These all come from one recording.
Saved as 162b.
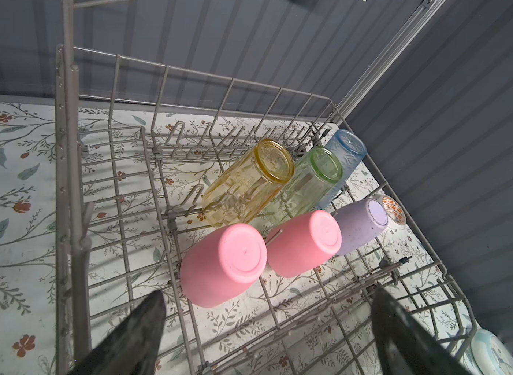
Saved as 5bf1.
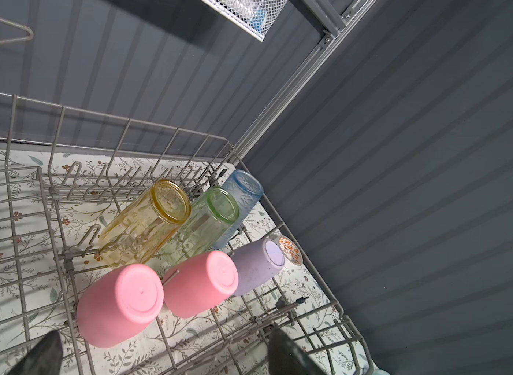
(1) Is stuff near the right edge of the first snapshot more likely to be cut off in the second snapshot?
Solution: No
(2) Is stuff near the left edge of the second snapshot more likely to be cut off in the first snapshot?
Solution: No
